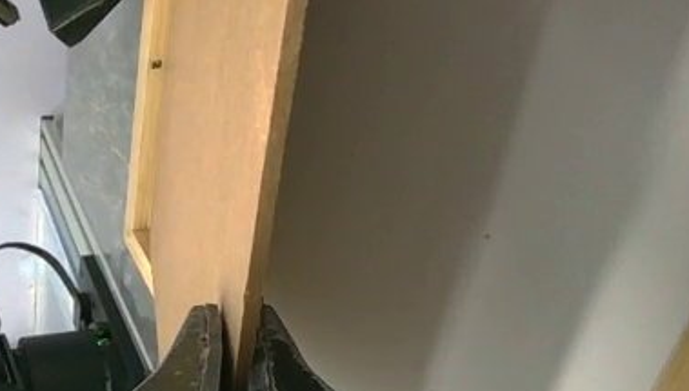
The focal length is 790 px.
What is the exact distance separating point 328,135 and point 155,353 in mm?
258

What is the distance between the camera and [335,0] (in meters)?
0.26

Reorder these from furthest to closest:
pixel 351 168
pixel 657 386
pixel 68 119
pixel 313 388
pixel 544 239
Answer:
pixel 68 119 → pixel 351 168 → pixel 544 239 → pixel 657 386 → pixel 313 388

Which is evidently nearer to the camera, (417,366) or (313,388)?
(313,388)

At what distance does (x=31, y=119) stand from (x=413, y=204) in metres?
0.60

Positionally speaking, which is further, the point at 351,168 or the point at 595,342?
the point at 351,168

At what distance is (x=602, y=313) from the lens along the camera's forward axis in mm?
170

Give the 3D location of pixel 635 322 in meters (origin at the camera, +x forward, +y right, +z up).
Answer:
(0.164, 0.057, -0.026)

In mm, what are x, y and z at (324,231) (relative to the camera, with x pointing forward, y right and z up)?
(270, -8, -13)

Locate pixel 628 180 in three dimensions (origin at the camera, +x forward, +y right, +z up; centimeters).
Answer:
(16.3, 5.5, 0.3)

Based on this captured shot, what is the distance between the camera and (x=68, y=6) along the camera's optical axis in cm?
39.9

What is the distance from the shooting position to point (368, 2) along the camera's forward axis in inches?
9.44

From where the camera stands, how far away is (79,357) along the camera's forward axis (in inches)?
19.30

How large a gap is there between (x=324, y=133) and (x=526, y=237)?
0.10 metres

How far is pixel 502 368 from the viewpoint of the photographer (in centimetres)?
19.7

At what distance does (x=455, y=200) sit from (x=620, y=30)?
6.2 centimetres

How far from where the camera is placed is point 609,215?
0.549ft

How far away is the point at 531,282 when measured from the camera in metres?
0.19

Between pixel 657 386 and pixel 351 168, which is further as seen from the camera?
pixel 351 168

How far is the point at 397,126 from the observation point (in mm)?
230

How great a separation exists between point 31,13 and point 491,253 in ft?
1.96

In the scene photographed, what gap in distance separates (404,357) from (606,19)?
0.366 feet

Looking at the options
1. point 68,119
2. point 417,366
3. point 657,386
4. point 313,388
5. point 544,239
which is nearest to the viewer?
point 313,388
